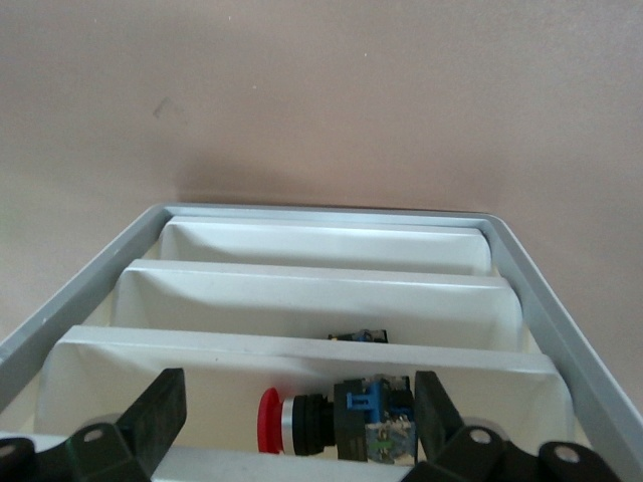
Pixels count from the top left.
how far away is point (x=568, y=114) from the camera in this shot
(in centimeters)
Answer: 26.7 centimeters
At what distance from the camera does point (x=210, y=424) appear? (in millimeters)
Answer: 226 millimeters
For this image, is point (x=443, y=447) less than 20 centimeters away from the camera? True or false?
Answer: true
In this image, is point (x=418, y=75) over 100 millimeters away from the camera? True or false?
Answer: true
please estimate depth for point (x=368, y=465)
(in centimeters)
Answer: 13.7 centimeters
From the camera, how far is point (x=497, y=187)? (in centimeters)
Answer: 29.8 centimeters
